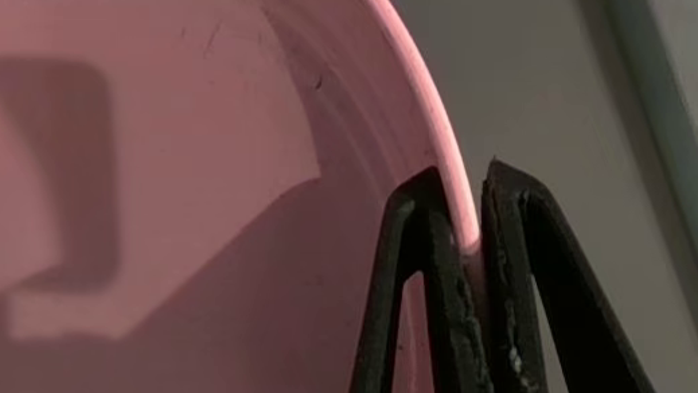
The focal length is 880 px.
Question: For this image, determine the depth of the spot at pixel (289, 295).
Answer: 15.8 cm.

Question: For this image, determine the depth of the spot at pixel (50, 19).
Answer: 18.1 cm.

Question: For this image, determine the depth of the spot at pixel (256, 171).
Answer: 16.3 cm.

